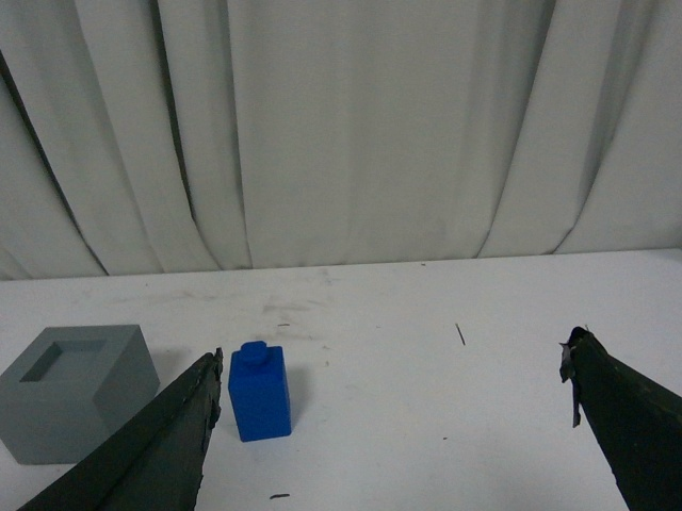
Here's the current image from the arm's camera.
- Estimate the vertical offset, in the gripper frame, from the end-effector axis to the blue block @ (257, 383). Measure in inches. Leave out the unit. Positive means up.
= -7.4
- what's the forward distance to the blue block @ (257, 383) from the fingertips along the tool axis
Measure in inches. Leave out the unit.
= 6.7
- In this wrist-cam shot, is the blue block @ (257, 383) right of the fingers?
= No.
